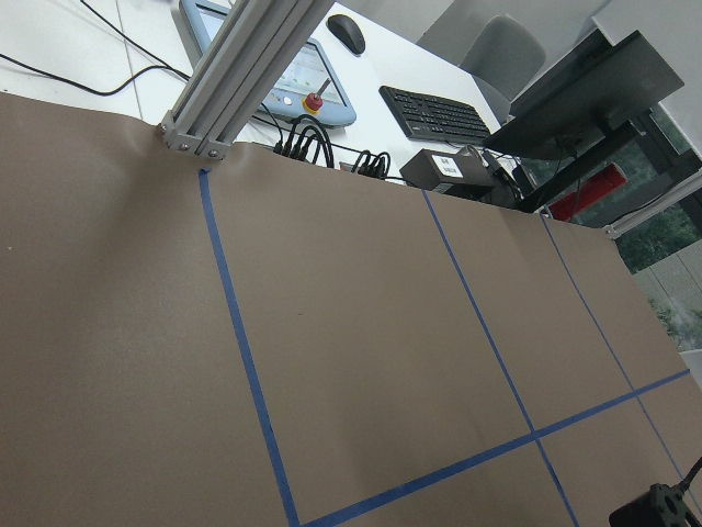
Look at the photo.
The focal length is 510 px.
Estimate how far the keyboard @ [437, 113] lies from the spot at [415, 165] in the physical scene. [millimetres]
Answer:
339 mm
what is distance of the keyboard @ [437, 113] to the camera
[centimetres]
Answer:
127.5 cm
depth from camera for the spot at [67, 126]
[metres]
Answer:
0.451 m
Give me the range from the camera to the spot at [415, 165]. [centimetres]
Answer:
100.4 cm
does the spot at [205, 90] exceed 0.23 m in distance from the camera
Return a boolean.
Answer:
true
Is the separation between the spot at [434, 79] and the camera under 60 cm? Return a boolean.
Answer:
false
